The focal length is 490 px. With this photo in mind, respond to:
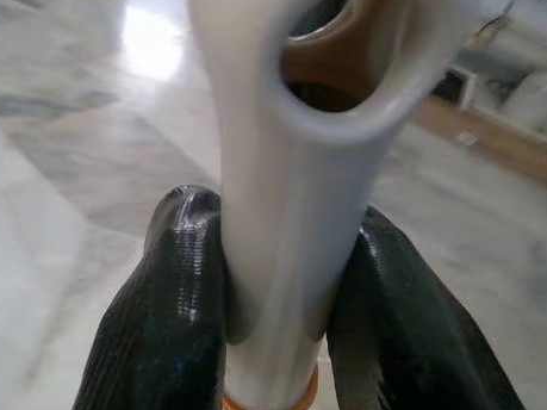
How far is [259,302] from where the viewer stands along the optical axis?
0.077 meters

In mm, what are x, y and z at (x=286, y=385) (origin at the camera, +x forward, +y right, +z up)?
(99, 2, -36)

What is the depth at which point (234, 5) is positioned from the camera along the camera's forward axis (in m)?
0.066

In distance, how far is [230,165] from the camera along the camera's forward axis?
0.210 ft

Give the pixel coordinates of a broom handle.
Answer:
[309, 124]

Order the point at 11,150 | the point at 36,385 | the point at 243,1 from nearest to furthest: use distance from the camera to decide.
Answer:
the point at 243,1 < the point at 36,385 < the point at 11,150

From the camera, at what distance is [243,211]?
0.218 feet

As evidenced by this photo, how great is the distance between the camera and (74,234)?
2.859 ft

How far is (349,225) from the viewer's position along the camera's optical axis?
0.069m

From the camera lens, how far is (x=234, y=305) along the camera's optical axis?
80mm

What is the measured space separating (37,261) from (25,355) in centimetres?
16.0

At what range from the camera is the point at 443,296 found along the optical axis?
7.0 cm

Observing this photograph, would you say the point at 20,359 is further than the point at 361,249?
Yes

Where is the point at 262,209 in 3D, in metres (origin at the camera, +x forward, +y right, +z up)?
(0.064, -0.002, -0.001)

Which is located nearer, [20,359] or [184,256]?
[184,256]

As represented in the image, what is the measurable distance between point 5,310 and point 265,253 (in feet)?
2.760

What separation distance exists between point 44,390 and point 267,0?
804 mm
